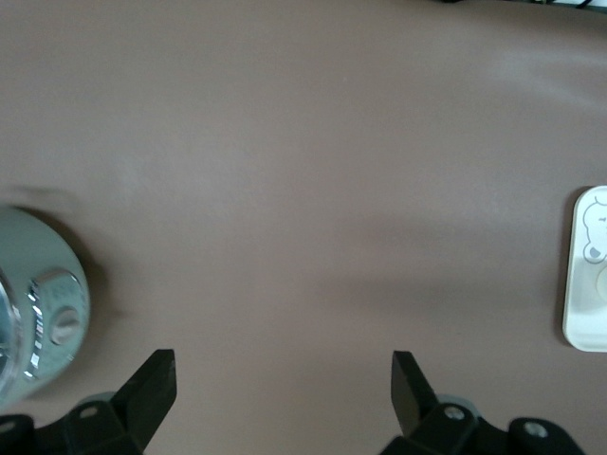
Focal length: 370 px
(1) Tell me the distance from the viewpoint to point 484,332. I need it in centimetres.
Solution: 49.8 centimetres or so.
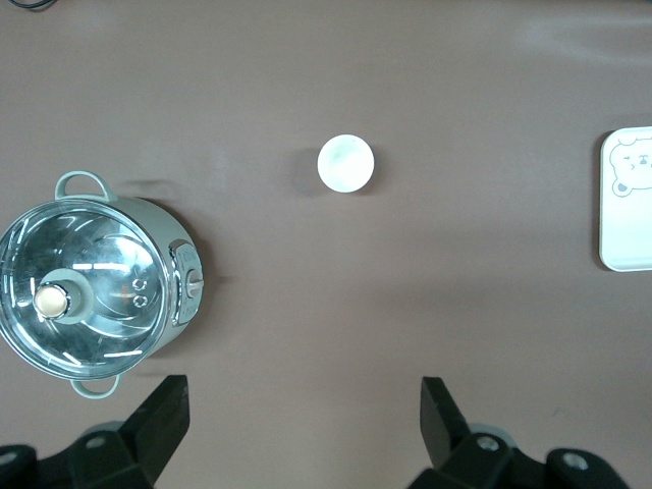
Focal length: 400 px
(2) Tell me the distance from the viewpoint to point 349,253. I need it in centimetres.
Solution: 63.5 centimetres or so.
